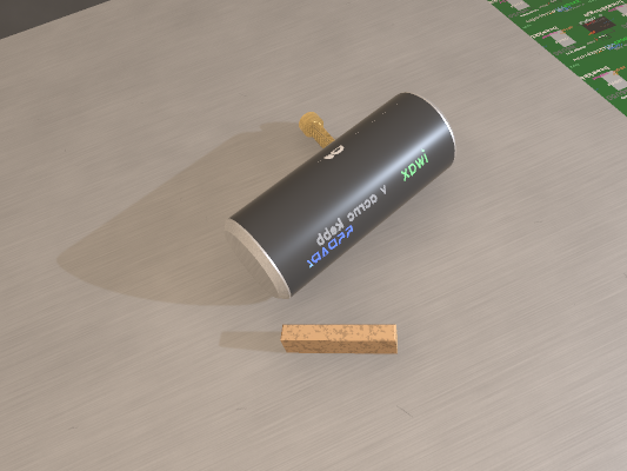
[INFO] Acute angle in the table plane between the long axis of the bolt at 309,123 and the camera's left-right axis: 61°
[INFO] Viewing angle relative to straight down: 39°
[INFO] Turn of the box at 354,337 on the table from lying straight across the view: 6°
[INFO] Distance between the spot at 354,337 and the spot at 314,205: 2.7 in
